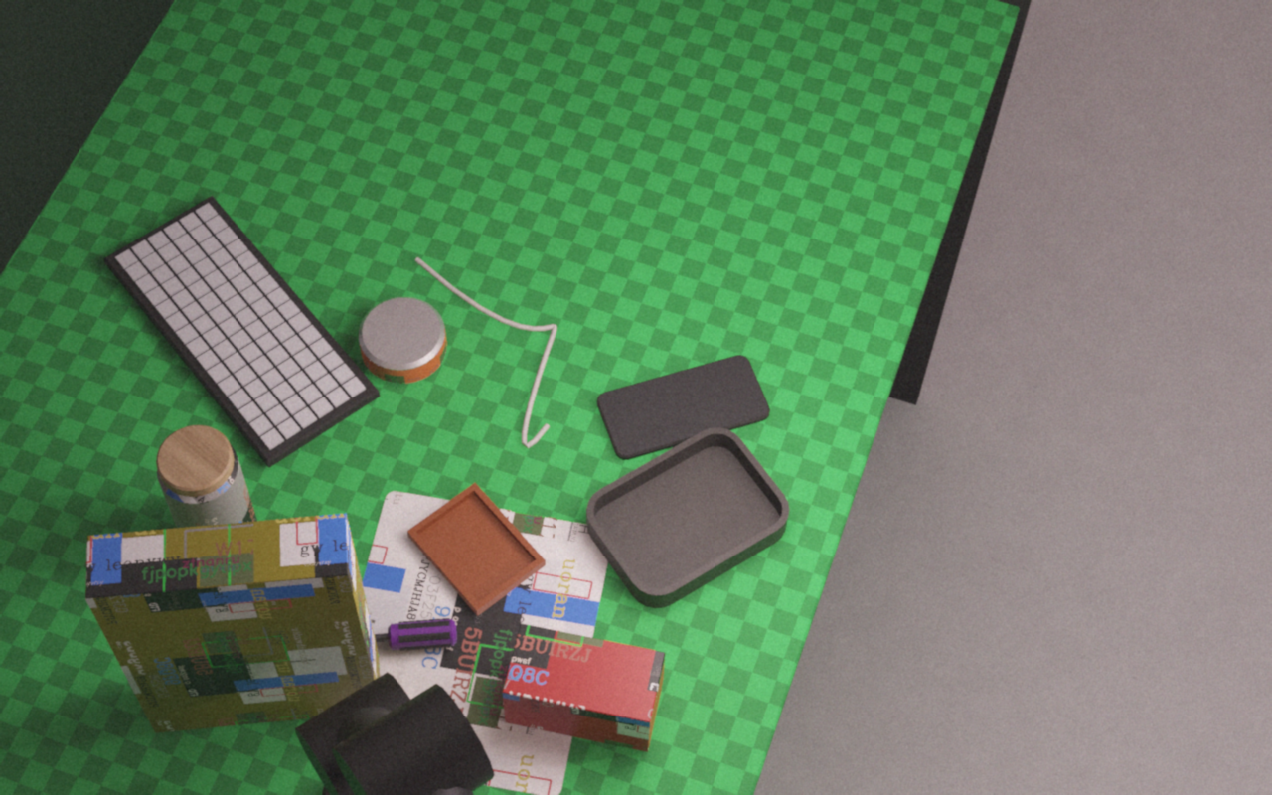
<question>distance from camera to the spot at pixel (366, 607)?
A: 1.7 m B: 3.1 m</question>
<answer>A</answer>
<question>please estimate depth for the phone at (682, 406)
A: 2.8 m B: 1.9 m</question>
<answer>B</answer>
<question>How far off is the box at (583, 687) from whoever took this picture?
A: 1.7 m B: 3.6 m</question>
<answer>A</answer>
